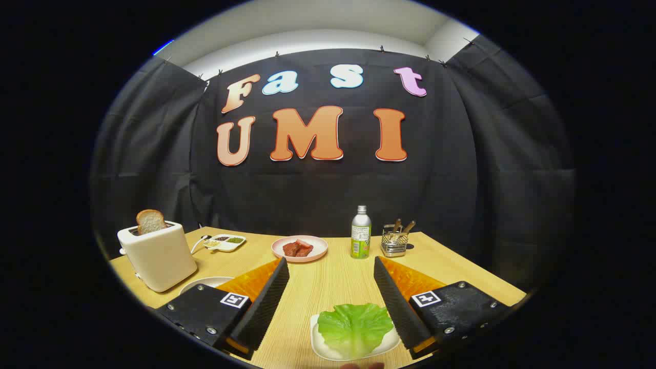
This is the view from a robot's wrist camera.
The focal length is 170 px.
Has the pink plate at [280, 252] got more than 1000 mm of space between it and the camera?
(A) Yes
(B) No

(B)

What's the distance to the spot at pixel [355, 190] from the camera position?
(A) 491 mm
(B) 810 mm

(B)

How much is the distance from the pink plate at [280, 252] to the spot at pixel [453, 197]?
(A) 1459 mm
(B) 485 mm
(C) 2532 mm
(D) 841 mm

(D)

